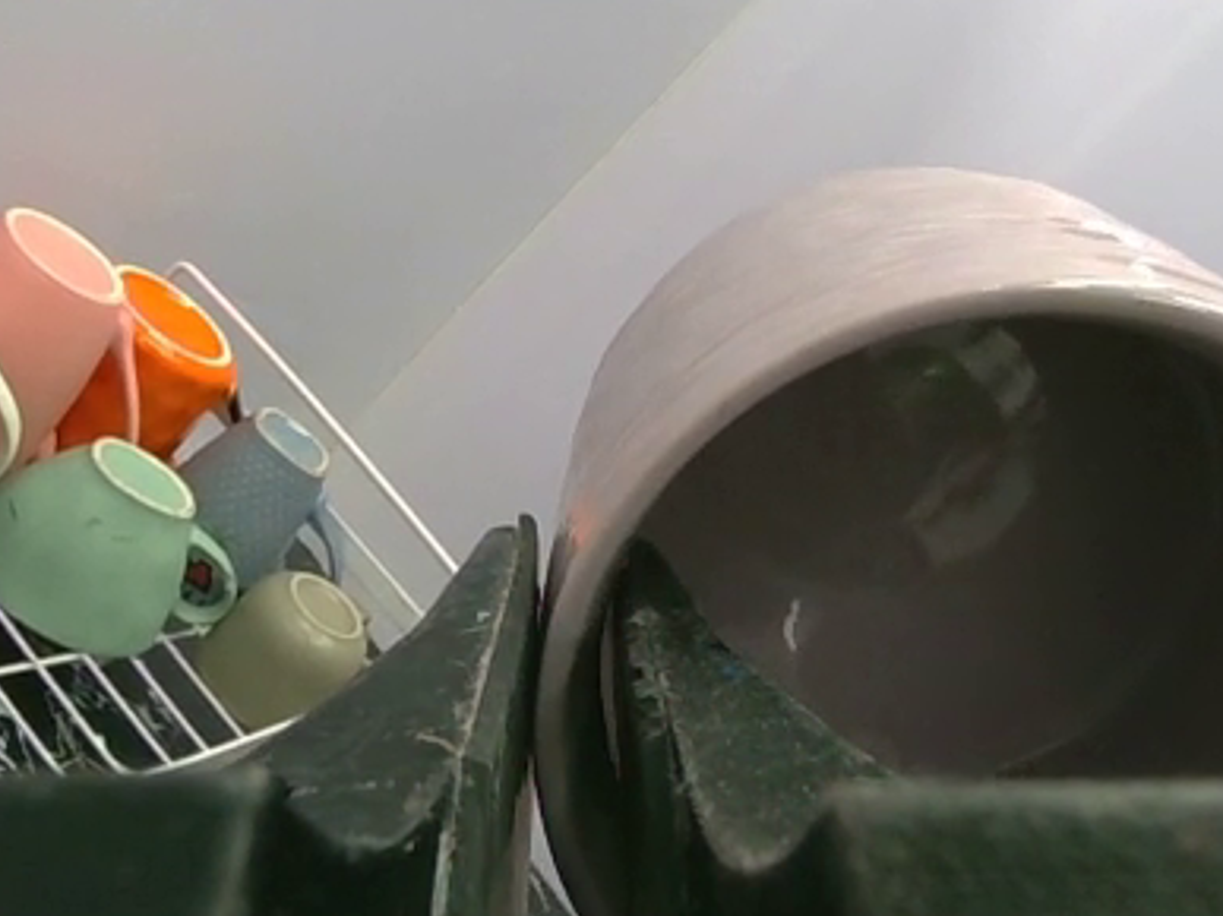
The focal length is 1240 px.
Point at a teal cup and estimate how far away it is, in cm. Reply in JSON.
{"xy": [86, 541], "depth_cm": 48.3}
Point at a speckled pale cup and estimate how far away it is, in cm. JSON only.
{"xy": [1000, 478], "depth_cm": 18.0}
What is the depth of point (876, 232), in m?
0.13
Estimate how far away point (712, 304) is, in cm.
14.1
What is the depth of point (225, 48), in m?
0.62
